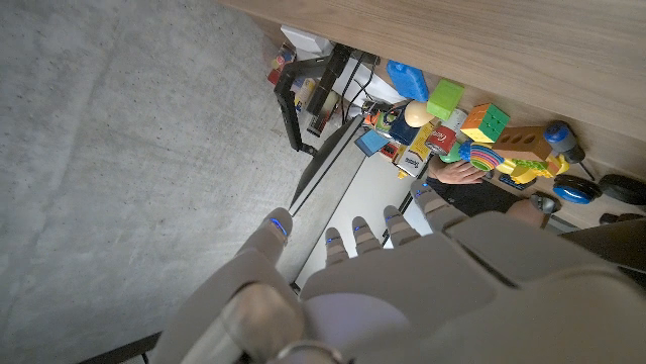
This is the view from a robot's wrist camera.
> Compare the spot at pixel column 428, row 133 with the spot at pixel column 235, row 144: which one is closer to the camera? Reply in plain English.
Looks like the spot at pixel column 428, row 133.
> How far is the spot at pixel column 142, row 309 from where the picture was taken? Reply in plain English.
Roughly 116.1 centimeters from the viewpoint.
> Quick one: depth of the spot at pixel column 352, row 189? Reply in plain English.
Somewhere near 233.1 centimeters.
> How do the spot at pixel column 536, row 173 and the spot at pixel column 144, row 317 compare, which is closer to the camera? Reply in plain English.
The nearer one is the spot at pixel column 536, row 173.
> please estimate depth for the spot at pixel column 175, row 298
Reply in plain English.
Its depth is about 129.4 centimeters.
